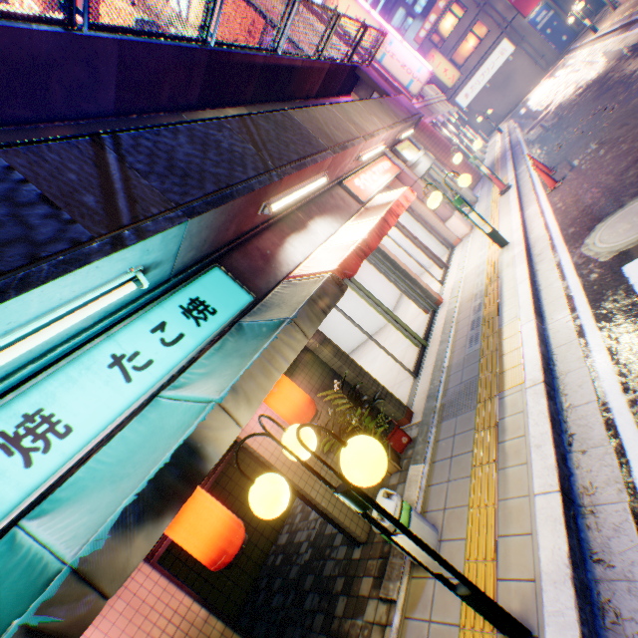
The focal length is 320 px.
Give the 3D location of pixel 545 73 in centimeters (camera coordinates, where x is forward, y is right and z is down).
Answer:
(3038, 2159, -2340)

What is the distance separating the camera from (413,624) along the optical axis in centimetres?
296

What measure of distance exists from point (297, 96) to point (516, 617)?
1240 cm

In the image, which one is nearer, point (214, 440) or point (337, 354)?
point (214, 440)

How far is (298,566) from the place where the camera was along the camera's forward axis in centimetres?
521

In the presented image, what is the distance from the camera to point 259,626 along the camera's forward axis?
4.92 meters

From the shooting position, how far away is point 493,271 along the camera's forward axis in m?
7.19

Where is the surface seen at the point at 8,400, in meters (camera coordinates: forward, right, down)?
(2.58, -2.51, 0.66)

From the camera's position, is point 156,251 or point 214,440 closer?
point 214,440

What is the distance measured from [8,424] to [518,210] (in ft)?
35.6

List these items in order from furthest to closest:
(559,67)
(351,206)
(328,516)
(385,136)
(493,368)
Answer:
(559,67) → (385,136) → (351,206) → (493,368) → (328,516)

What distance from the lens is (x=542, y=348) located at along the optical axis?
14.1ft

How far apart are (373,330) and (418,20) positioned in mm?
67150

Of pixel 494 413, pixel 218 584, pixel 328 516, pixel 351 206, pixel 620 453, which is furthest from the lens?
pixel 351 206

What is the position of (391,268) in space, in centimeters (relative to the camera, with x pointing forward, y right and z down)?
(827, 187, -131)

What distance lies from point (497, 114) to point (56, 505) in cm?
4530

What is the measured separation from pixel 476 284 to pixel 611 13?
98.3 ft

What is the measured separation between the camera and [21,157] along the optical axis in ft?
8.78

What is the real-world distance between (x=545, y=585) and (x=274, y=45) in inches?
409

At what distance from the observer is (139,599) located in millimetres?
2916

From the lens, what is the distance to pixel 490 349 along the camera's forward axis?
509 centimetres

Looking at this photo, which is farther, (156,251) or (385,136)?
(385,136)

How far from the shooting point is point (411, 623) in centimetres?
298
